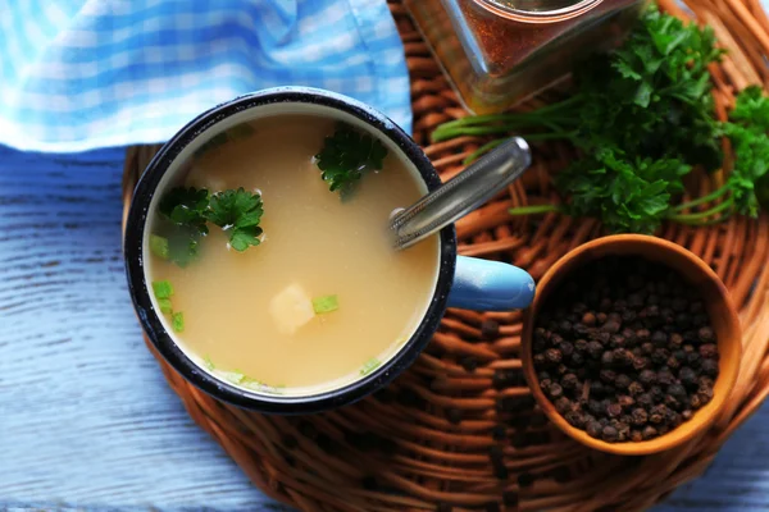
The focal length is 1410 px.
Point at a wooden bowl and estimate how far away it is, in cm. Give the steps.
Position in the image: (714, 311)
Edge pixels: (599, 240), (696, 434)
Size in the image = sqrt((696 - 599)^2 + (434 - 240)^2) = 217 px
Actual size: about 6.3 cm
Depth = focal length * actual size / size in the image = 1410 * 6.3 / 217 = 40.9 cm
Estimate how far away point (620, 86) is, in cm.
41.5
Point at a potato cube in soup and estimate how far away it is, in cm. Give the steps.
Position in the image: (291, 309)
Edge pixels: (282, 332), (300, 286)
Size in the image = sqrt((300 - 282)^2 + (332 - 286)^2) = 49 px
Actual size: about 1.3 cm
Depth = focal length * actual size / size in the image = 1410 * 1.3 / 49 = 37.4 cm
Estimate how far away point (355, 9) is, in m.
0.43
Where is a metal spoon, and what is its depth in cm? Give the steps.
Position in the image: (462, 193)
Edge pixels: (395, 241), (528, 147)
Size in the image = sqrt((528 - 395)^2 + (241 - 147)^2) = 163 px
Actual size: about 3.9 cm
Depth = focal length * actual size / size in the image = 1410 * 3.9 / 163 = 33.7 cm
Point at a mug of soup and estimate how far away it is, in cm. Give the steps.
Position in the image: (294, 252)
Edge pixels: (128, 214), (528, 302)
Size in the image = sqrt((528 - 128)^2 + (302 - 214)^2) = 410 px
Actual size: about 11.1 cm
Depth = focal length * actual size / size in the image = 1410 * 11.1 / 410 = 38.2 cm
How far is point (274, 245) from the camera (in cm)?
38.4
